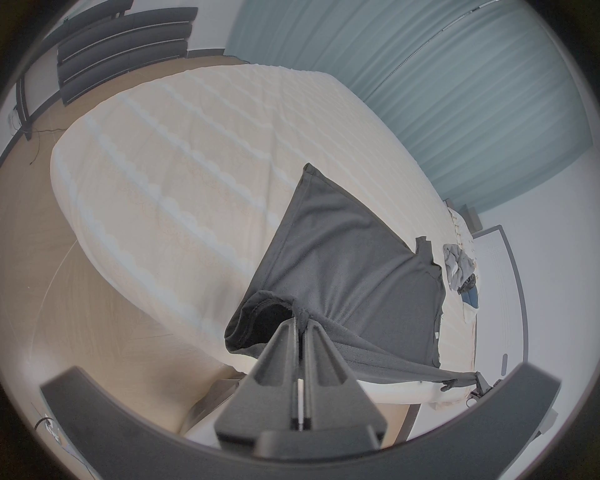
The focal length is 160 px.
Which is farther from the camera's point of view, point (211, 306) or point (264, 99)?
point (264, 99)

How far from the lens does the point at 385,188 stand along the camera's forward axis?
0.448 m

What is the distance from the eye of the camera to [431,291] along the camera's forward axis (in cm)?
41.2

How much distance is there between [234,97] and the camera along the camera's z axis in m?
0.264

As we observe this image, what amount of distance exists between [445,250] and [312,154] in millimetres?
787

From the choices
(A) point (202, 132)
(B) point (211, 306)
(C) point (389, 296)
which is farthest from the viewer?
(C) point (389, 296)

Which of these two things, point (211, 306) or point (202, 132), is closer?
point (211, 306)

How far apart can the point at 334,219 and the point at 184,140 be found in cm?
26.8

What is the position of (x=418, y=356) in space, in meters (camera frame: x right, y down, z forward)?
(0.298, 0.289, 0.292)

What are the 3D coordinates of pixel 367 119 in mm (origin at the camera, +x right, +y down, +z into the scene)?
(365, -643, 699)

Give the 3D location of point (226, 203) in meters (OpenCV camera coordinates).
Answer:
(-0.091, -0.046, 0.190)

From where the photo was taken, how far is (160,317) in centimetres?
13.3

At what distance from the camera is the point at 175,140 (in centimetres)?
17.4

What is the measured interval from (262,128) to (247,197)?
0.167 meters

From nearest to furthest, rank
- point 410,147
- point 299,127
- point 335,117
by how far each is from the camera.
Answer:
point 299,127
point 335,117
point 410,147

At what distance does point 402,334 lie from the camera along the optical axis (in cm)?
28.1

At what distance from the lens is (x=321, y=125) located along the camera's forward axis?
38.8 centimetres

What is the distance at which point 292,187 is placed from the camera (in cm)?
25.4

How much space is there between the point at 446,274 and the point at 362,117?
0.838m

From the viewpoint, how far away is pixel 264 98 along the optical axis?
0.312 meters

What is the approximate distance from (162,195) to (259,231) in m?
0.127

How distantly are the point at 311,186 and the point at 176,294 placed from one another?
247 mm

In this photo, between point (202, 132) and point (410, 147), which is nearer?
point (202, 132)
